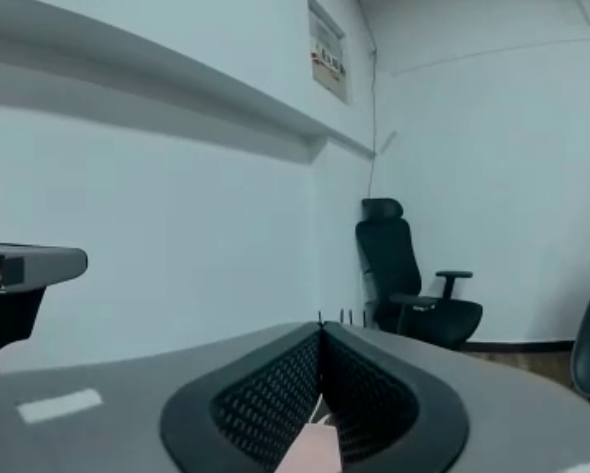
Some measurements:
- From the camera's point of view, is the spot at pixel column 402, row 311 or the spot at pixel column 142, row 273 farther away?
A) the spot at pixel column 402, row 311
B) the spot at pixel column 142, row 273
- A
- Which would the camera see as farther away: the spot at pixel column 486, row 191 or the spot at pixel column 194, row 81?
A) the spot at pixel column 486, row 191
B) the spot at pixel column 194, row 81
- A
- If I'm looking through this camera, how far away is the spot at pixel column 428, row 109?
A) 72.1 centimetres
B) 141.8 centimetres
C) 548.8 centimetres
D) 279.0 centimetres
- B
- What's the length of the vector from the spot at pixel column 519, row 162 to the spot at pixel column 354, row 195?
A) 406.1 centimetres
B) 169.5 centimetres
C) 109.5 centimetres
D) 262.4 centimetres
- C
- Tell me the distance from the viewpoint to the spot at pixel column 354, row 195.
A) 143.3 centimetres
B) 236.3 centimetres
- A
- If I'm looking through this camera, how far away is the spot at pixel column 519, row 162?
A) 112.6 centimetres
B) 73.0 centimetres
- A
